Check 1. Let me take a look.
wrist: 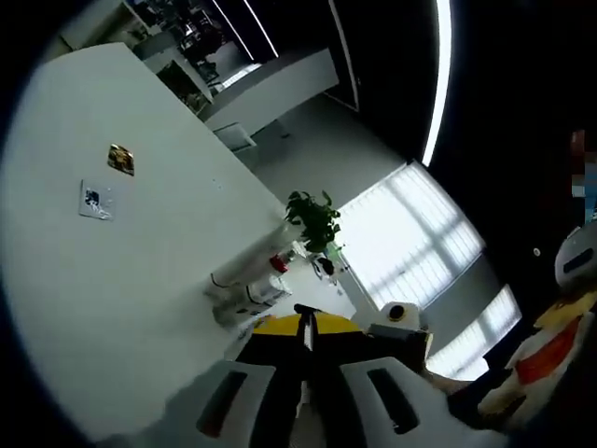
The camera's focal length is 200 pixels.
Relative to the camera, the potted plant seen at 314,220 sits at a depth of 106.0 cm.
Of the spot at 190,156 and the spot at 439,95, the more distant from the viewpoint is the spot at 439,95.
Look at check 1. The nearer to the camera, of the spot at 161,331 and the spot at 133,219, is the spot at 161,331.
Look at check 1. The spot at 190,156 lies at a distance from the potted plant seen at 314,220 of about 70.3 cm.
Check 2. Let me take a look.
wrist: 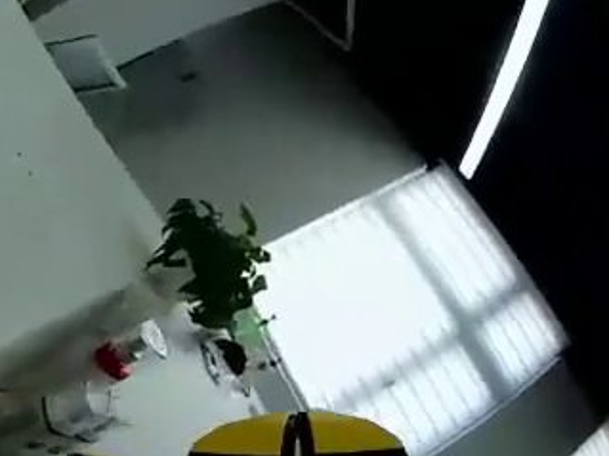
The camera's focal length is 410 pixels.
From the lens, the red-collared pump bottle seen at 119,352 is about 28.6 cm away.
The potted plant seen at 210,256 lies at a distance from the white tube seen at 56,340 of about 81.0 cm.
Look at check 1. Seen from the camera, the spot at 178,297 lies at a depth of 22.9 cm.
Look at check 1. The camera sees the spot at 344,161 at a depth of 294.4 cm.
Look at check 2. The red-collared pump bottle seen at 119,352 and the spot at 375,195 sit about 274.8 cm from each other.
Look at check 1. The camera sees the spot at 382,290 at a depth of 225.7 cm.
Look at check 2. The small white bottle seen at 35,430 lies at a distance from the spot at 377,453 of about 26.0 cm.
